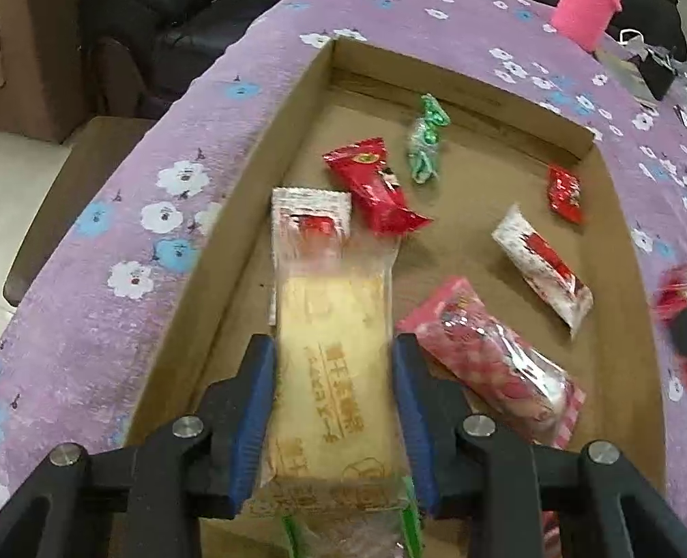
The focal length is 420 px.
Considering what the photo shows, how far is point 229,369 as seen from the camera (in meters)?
0.160

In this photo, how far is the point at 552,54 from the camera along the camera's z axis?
41.9 cm

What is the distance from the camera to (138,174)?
0.197 meters

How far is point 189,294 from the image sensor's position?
0.136 metres

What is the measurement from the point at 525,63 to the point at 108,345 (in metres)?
0.454

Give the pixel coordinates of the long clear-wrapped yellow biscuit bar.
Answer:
[330,365]

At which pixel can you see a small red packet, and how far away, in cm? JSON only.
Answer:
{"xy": [566, 194], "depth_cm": 24.6}

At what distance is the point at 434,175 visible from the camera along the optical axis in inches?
9.22

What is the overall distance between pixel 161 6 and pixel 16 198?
2.431 feet

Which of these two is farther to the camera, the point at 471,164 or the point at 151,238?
the point at 471,164

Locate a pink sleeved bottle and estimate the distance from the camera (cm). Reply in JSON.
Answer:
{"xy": [590, 0], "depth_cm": 39.8}

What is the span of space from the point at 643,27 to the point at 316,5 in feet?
4.922

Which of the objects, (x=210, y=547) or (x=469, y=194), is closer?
(x=210, y=547)

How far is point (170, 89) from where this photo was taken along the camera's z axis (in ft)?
3.378

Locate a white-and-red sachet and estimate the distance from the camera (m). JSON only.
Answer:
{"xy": [542, 265], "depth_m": 0.199}

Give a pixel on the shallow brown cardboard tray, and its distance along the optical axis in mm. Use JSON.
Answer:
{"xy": [230, 256], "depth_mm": 166}

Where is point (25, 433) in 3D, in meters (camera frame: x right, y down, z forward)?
(-0.119, 0.063, 0.118)

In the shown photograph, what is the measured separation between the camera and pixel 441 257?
0.688 ft

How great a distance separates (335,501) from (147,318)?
0.342 feet

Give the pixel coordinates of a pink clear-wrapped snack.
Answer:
(490, 372)

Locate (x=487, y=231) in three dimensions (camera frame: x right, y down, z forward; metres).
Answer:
(0.081, -0.026, 0.226)

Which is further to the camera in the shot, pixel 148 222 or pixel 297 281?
pixel 148 222

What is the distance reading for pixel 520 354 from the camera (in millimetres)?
166
